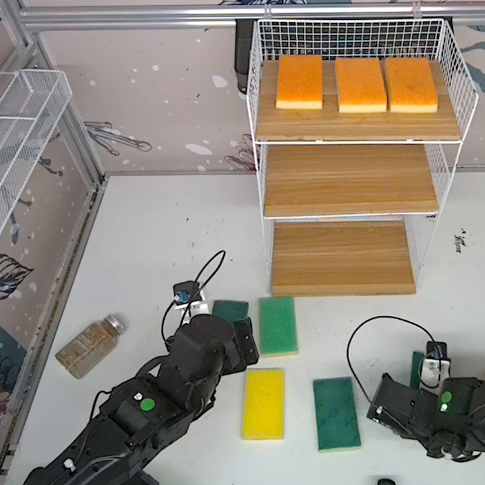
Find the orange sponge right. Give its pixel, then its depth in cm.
(411, 87), 74.7 cm
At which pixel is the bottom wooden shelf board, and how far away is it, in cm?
(309, 259), 106.0 cm
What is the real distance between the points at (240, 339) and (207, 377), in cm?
12.4
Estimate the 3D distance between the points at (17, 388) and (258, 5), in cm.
86.0
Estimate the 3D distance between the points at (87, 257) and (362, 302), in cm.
60.5
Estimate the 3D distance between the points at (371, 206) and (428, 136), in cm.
17.3
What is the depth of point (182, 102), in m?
1.124
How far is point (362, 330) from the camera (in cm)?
72.4
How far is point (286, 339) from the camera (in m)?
0.935
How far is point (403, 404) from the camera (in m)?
0.661
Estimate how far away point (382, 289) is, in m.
1.000
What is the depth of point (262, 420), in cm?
84.2
